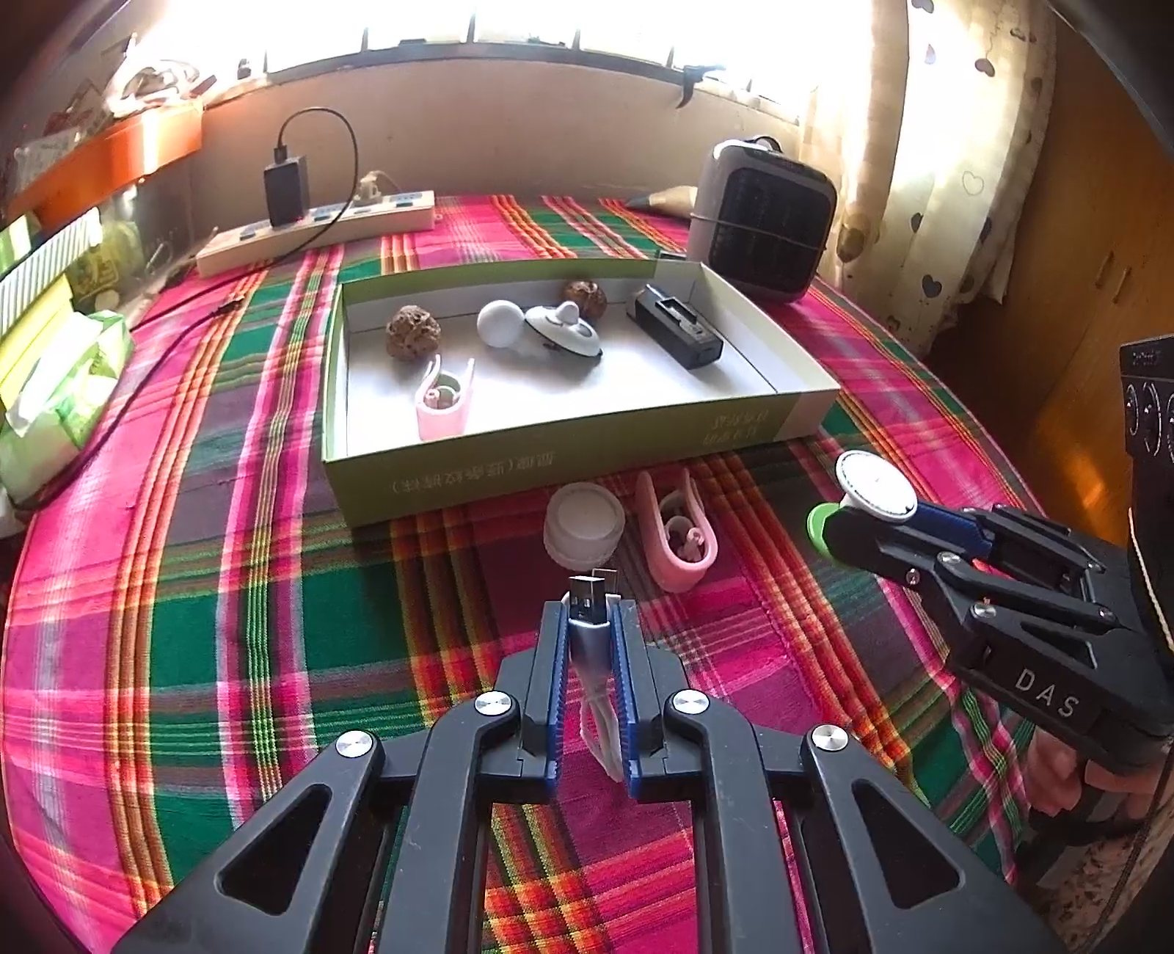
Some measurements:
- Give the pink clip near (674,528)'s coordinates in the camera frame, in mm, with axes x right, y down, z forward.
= (33, 11, 167)
